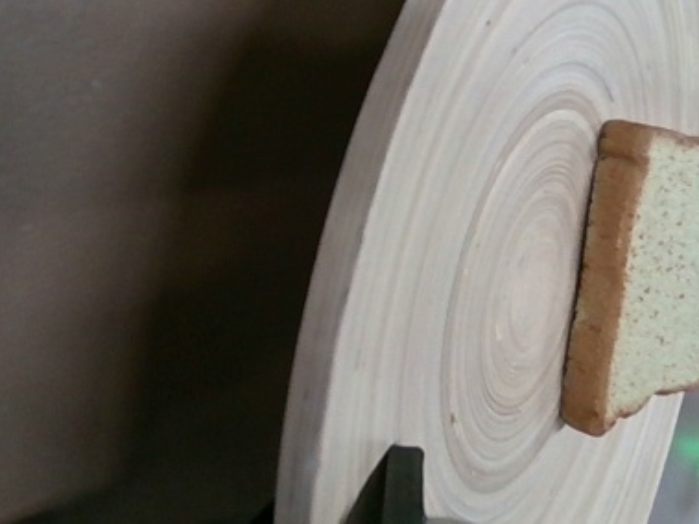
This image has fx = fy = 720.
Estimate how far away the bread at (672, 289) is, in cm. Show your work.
Physical size ≈ 9.8 cm
Endpoints: (656, 393), (697, 137)
Apparent size = √((697 − 656)² + (393 − 137)²) = 259 px
Distance from the camera = focal length × physical size / apparent size = 720 × 9.8 / 259 = 27.2 cm
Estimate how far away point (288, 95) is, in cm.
14.6
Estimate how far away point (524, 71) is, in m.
0.178
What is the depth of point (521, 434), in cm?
23.1
